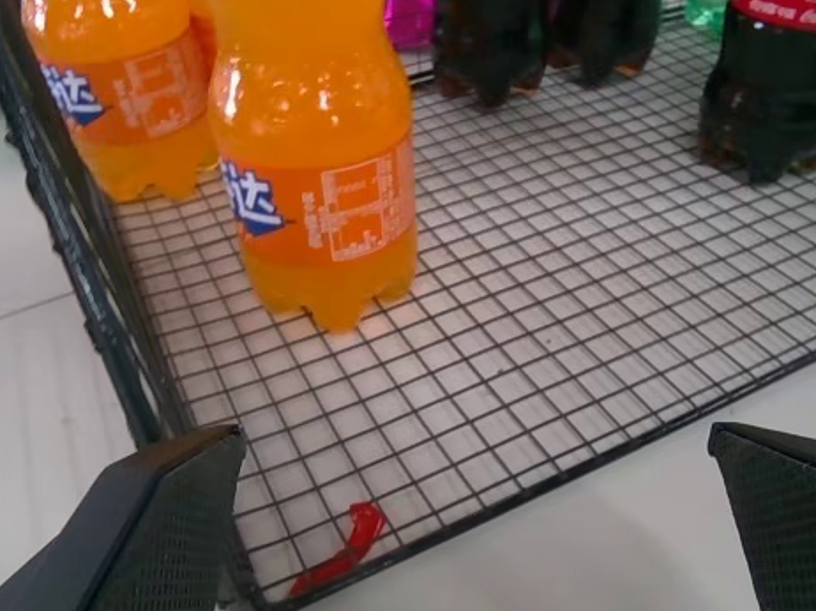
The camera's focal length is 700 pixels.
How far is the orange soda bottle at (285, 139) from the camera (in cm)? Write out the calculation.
Real size ≈ 5.6 cm
Edge pixels: (218, 147), (409, 127)
Size in pixels = √((409 - 218)² + (147 - 127)²) = 192 px
Depth = focal length × real size / size in pixels = 700 × 5.6 / 192 = 20.4 cm
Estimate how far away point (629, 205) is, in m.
0.292
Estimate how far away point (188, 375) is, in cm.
23.6
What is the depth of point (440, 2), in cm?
32.1
